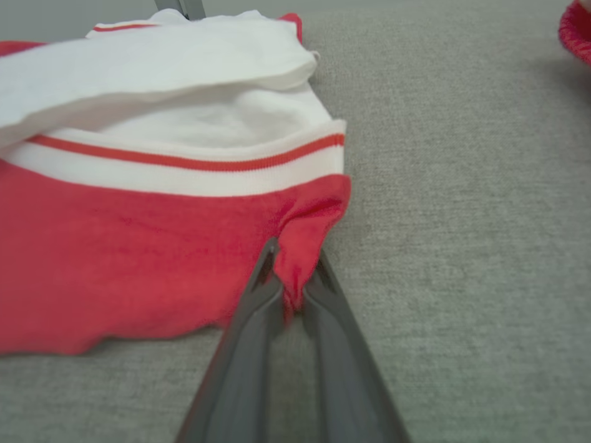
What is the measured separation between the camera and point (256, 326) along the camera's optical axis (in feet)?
0.227

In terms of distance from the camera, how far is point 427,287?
0.093 metres

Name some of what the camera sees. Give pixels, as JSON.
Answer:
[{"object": "white band", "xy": [183, 176]}]

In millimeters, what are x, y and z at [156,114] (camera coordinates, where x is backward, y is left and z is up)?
(-106, 49, 38)

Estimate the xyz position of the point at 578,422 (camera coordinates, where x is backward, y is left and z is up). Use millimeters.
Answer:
(-71, -67, -47)

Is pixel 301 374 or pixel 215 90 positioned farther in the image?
pixel 215 90

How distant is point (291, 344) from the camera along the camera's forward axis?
0.086 m

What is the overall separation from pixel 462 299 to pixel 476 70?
13.0 centimetres

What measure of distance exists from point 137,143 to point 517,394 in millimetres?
134

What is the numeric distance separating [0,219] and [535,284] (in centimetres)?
18.0

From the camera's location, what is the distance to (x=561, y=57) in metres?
0.162

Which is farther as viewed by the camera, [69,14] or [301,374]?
[69,14]

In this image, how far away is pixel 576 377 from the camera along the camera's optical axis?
76 mm

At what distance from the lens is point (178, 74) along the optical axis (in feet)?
0.334

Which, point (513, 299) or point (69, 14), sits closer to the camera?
point (513, 299)

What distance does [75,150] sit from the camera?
10.6 cm

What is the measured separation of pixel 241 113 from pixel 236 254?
50 mm

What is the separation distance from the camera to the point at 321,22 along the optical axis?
228 millimetres
